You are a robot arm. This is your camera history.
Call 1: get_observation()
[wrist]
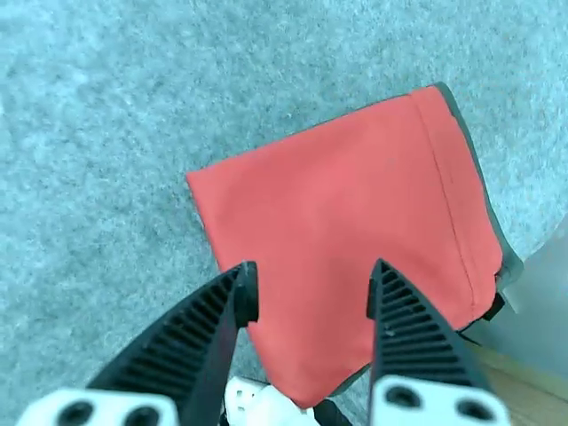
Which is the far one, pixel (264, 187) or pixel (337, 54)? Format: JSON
{"estimate": "pixel (337, 54)"}
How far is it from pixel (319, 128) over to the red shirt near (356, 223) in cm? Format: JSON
{"estimate_cm": 7}
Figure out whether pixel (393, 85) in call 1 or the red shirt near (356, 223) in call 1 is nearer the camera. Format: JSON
{"estimate": "red shirt near (356, 223) in call 1"}
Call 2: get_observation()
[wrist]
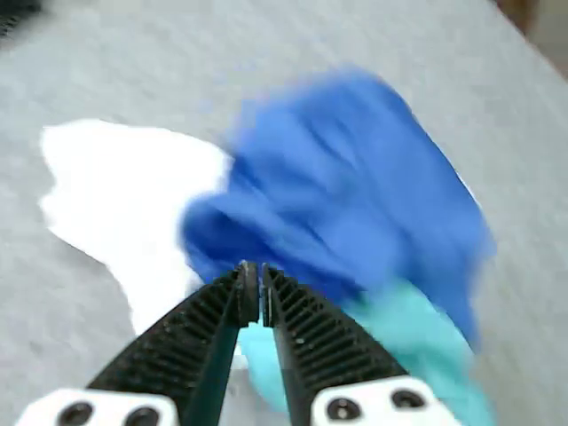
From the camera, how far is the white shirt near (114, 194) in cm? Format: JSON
{"estimate_cm": 29}
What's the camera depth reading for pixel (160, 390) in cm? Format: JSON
{"estimate_cm": 8}
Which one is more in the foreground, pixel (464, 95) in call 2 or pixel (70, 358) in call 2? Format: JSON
{"estimate": "pixel (70, 358) in call 2"}
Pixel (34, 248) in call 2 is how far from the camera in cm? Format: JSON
{"estimate_cm": 30}
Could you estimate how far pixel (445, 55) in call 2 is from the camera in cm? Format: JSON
{"estimate_cm": 34}
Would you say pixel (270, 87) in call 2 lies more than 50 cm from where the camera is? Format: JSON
{"estimate": false}
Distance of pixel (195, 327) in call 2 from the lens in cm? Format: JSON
{"estimate_cm": 10}
